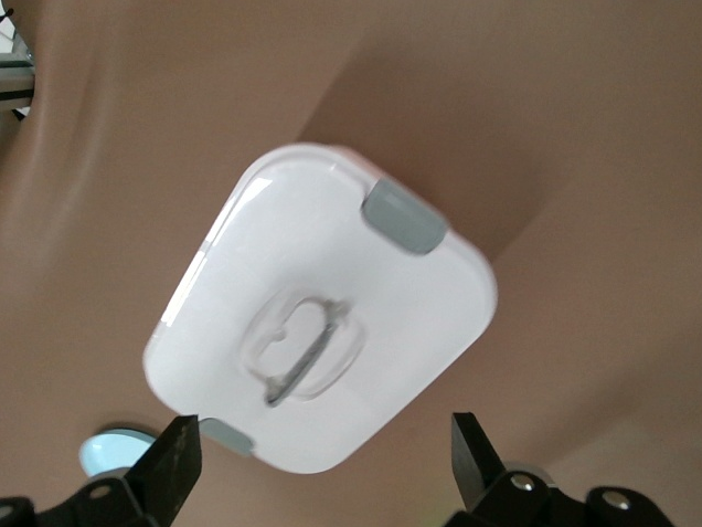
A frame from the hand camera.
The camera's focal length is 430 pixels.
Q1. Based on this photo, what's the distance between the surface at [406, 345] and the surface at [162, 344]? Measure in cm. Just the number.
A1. 23.6

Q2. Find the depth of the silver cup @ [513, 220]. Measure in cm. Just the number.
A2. Not in frame.

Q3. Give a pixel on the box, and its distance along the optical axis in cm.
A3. [362, 275], 35.2 cm

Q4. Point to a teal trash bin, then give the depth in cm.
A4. Not in this picture.

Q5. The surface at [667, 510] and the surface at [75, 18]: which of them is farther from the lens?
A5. surface at [667, 510]

